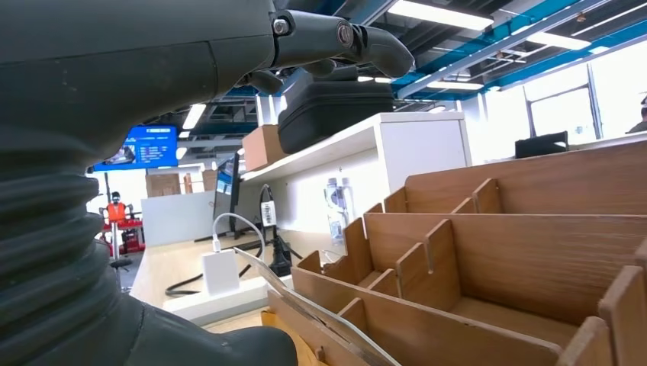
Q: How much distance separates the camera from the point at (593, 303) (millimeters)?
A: ~135 millimeters
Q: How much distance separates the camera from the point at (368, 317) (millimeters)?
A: ~159 millimeters
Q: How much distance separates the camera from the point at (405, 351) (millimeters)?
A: ~140 millimeters
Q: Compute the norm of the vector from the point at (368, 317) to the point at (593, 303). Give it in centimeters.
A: ~9.5 centimeters
